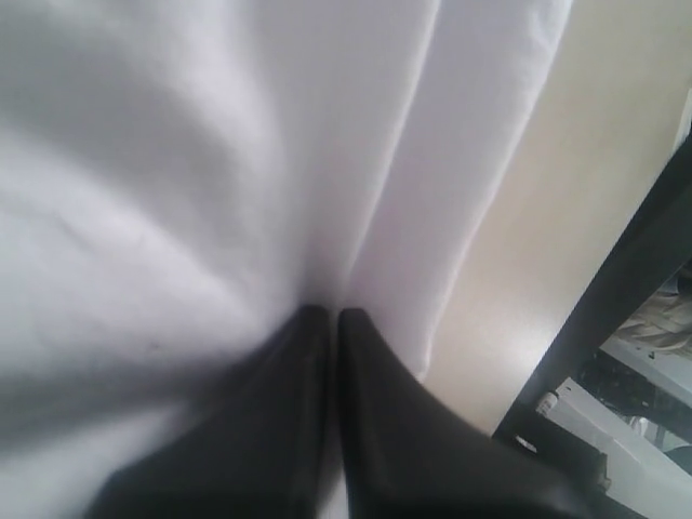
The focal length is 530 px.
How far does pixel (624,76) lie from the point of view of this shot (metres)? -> 0.237 metres
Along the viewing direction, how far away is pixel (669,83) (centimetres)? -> 28.2 centimetres
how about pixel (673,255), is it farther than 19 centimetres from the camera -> Yes
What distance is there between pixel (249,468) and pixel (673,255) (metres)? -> 0.437 metres
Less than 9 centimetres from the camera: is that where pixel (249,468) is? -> Yes
